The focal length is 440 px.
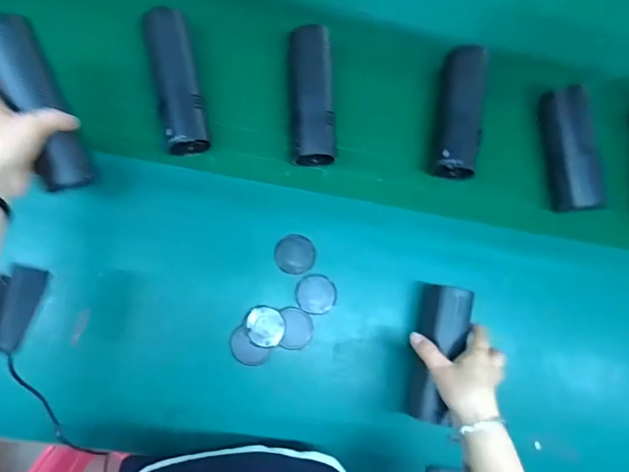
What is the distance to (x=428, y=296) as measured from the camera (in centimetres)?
56.7

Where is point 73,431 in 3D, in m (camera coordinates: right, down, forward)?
(-0.279, 0.227, 0.470)

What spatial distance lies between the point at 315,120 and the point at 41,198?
13.11 inches

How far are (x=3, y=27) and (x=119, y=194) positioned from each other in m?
0.195

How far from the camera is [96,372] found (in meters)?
0.499

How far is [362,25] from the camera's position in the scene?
0.945 meters

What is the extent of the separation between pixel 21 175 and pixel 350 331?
39.3cm

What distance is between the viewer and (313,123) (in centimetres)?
55.6

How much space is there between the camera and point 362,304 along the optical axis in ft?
1.857

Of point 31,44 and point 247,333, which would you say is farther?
point 247,333

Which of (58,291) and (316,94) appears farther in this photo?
(316,94)

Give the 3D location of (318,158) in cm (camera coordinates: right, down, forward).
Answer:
(0.4, -9.5, 55.5)

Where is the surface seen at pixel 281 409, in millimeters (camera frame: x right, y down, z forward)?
(-43, 228, 558)

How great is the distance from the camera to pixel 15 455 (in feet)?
3.471

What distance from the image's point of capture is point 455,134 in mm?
621

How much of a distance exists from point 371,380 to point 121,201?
38.4 cm

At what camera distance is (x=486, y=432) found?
0.413m

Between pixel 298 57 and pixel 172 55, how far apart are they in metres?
0.152

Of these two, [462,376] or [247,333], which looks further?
[247,333]

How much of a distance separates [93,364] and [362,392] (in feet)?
1.097

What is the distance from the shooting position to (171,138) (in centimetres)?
50.4
